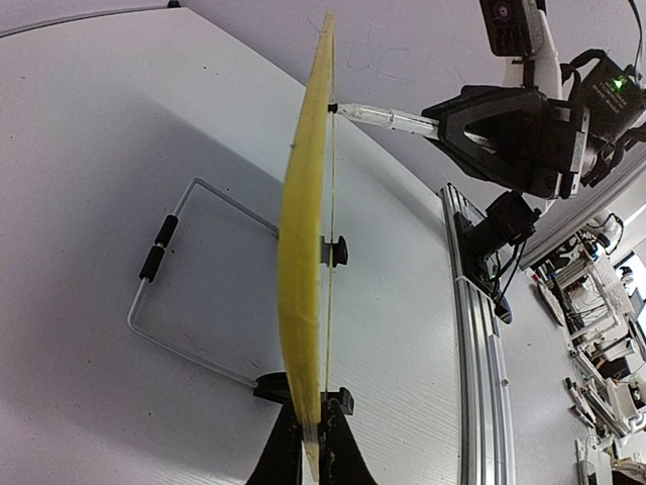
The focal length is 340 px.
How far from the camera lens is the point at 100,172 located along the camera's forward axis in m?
0.252

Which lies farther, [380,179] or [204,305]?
[380,179]

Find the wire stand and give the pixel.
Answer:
(155, 252)

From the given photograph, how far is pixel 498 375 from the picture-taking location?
39.7 cm

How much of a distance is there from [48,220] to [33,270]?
0.142 ft

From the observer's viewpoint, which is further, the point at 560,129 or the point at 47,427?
the point at 560,129

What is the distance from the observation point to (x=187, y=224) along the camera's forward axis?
0.278 meters

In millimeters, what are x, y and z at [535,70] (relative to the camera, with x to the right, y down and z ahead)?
(155, -116, 187)

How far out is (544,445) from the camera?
38.6 cm

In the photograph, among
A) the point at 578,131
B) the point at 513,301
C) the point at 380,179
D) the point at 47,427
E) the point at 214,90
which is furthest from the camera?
the point at 513,301

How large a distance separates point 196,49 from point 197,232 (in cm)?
38.7

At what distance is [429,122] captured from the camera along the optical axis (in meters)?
0.165

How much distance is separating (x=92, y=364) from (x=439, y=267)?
472 mm

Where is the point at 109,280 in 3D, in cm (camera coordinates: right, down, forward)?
(-14.1, 3.0, 20.7)

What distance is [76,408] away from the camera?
146 millimetres

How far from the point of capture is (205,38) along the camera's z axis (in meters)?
0.540

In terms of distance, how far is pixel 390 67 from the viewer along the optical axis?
627 millimetres

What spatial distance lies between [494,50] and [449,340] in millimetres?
339
